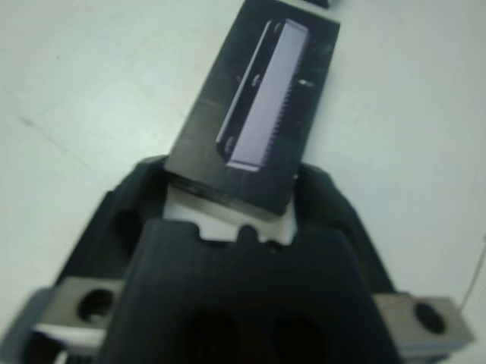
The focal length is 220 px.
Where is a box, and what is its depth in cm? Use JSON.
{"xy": [237, 153], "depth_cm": 9.7}
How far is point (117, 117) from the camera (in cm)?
11.9
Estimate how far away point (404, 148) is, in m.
0.128
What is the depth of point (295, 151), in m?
0.100
